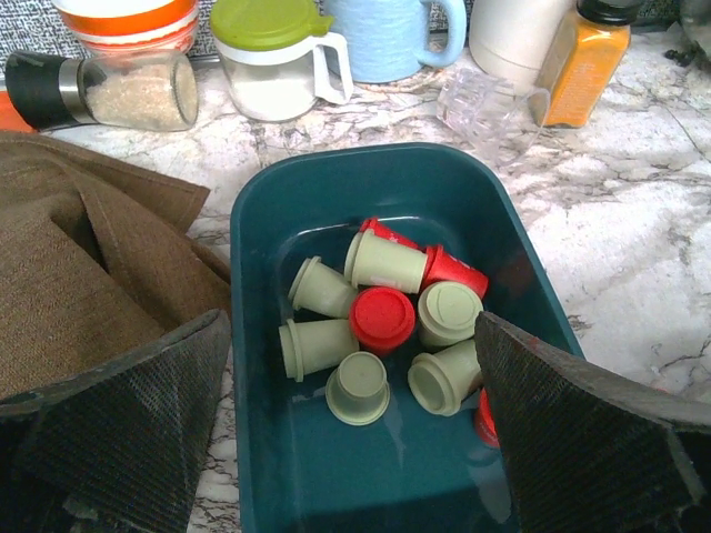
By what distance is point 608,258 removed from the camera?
314mm

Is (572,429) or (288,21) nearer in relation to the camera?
(572,429)

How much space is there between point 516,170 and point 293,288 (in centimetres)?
21.7

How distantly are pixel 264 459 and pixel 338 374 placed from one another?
53 mm

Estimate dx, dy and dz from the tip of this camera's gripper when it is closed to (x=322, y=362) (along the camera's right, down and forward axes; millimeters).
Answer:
(-12, 35, 97)

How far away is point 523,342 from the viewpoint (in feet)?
0.355

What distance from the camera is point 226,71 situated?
1.181 ft

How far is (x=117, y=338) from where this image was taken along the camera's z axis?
0.663 ft

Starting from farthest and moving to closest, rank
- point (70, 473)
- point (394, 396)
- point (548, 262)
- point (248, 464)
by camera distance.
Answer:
point (548, 262) → point (394, 396) → point (248, 464) → point (70, 473)

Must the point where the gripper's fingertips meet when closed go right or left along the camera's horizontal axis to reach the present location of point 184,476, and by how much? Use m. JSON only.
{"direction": "left", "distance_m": 0.039}

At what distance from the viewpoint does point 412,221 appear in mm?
319

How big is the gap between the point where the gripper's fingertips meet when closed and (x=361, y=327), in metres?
0.088

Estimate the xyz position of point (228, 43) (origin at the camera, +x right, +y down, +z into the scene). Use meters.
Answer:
(-0.095, -0.169, 0.324)

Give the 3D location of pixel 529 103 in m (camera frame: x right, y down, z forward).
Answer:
(0.157, -0.149, 0.391)

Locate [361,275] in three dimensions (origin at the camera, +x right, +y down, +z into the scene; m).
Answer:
(0.004, 0.004, 0.252)

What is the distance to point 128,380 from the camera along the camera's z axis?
8.8 cm

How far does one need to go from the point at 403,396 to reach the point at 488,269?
0.097 metres

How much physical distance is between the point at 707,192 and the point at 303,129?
0.338 metres

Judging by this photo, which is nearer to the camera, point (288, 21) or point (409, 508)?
point (409, 508)

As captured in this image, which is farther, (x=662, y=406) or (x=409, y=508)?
(x=409, y=508)

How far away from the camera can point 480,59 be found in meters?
0.418

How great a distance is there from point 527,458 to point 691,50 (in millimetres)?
532

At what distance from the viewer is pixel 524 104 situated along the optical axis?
399mm

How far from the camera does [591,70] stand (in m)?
0.336

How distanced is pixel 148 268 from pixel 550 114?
1.119 feet

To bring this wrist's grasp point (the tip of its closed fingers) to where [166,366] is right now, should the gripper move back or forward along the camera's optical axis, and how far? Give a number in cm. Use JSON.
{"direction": "back", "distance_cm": 4.7}

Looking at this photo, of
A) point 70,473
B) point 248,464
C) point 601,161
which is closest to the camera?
point 70,473
